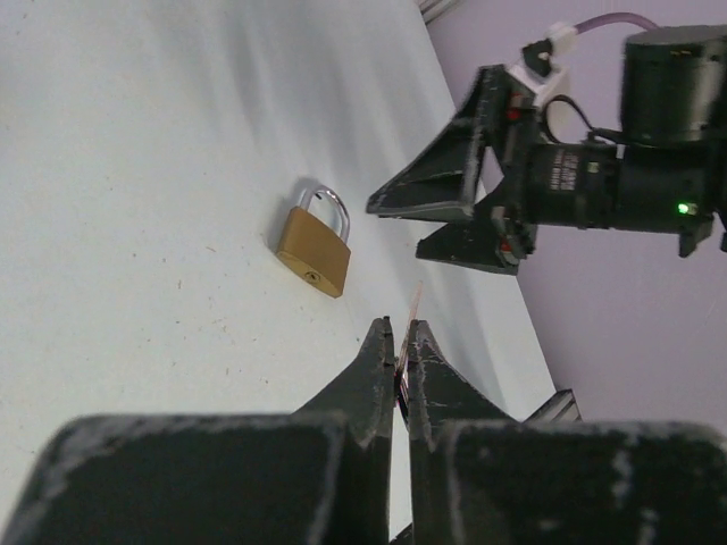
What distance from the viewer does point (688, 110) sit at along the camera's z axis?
0.814ft

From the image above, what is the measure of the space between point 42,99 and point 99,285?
0.113 meters

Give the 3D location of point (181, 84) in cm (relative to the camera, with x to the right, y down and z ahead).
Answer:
(-13.4, -14.0, 37.5)

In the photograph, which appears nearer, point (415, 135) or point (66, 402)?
point (66, 402)

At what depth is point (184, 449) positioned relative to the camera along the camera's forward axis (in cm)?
3.4

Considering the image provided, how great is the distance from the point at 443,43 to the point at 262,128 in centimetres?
59.8

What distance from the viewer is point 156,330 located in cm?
29.6

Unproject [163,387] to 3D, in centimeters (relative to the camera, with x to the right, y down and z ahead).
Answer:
(-11.2, 6.5, 28.7)

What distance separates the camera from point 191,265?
0.329 m

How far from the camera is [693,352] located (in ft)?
2.213

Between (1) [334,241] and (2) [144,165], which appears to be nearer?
(2) [144,165]

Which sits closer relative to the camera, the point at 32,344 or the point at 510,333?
the point at 32,344

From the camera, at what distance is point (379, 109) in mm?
607

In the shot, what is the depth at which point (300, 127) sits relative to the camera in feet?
1.539

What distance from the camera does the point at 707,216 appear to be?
27.7 centimetres

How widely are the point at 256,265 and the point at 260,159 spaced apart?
3.88 inches

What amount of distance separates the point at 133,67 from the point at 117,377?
21.2cm
